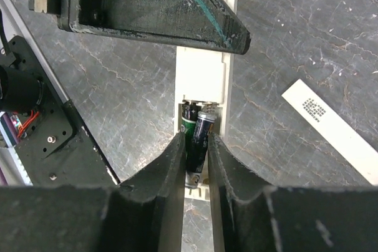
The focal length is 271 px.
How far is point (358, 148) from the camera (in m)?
0.291
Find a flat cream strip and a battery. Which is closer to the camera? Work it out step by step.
Flat cream strip: at (342, 133), depth ≈ 29.6 cm
Battery: at (200, 134), depth ≈ 14.7 cm
Comparison: 14.7 < 29.6
Closer to the camera: battery
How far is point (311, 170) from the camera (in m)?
0.302
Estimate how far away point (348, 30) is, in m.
0.309
